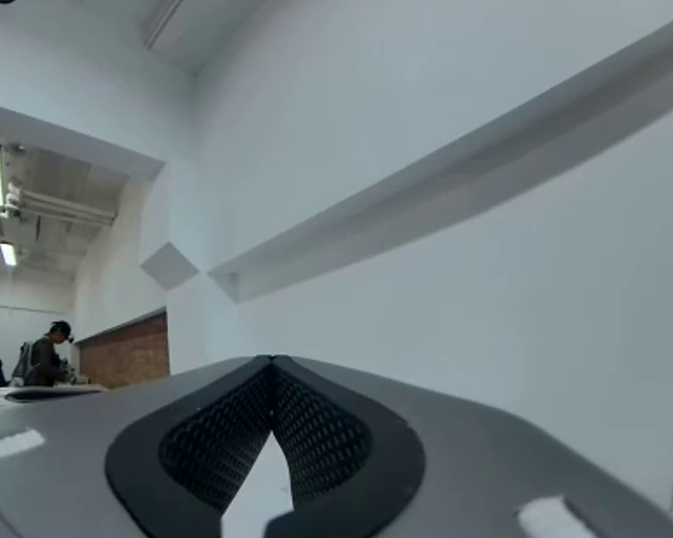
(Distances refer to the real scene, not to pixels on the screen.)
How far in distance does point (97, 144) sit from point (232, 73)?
2.771ft

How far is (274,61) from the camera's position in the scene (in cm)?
94.1

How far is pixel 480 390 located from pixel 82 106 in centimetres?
191.2

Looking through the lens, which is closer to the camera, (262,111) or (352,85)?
(352,85)

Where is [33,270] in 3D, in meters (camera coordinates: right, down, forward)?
(-6.411, 0.329, 3.326)

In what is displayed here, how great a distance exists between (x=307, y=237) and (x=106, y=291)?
275.6cm

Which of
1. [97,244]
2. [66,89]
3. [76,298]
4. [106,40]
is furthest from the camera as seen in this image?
[76,298]

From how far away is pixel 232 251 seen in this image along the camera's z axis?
3.122 ft

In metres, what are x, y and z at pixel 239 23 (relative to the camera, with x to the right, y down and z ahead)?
(-0.559, -1.636, 1.200)

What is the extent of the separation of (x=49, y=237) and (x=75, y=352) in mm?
2769

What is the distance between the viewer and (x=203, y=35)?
118.4 centimetres

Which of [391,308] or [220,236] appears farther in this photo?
[220,236]

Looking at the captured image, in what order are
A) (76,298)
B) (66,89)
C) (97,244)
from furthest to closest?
(76,298) > (97,244) > (66,89)

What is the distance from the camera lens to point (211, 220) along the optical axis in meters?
1.059

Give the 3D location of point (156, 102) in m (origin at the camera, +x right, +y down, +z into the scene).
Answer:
(-1.040, -0.990, 1.114)

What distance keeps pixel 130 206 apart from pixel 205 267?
1846mm

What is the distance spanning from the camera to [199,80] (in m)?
1.387

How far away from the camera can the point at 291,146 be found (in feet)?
2.738

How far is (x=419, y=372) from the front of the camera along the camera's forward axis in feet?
2.444

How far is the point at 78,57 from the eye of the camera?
67.9 cm

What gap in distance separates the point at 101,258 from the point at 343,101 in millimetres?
3601

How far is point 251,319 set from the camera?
43.70 inches
